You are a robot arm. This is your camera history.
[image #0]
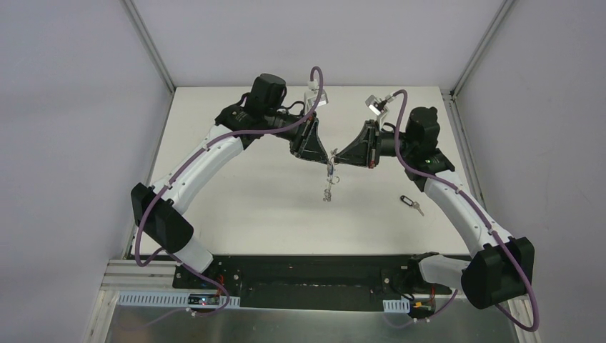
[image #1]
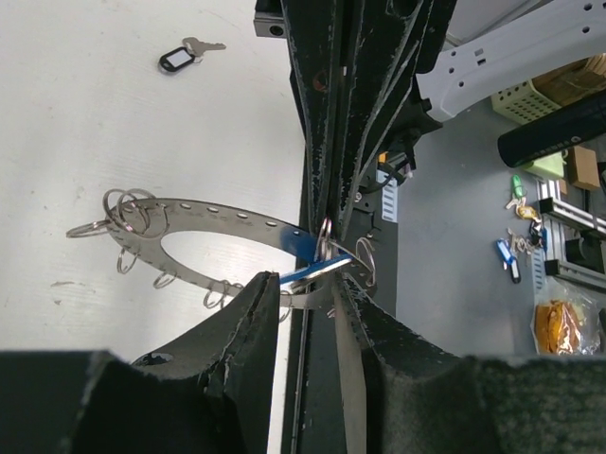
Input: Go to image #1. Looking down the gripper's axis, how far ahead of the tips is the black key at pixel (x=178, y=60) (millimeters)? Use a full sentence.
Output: Along where the gripper points, the separation between its tips and the black key at pixel (x=178, y=60) is 360 millimetres.
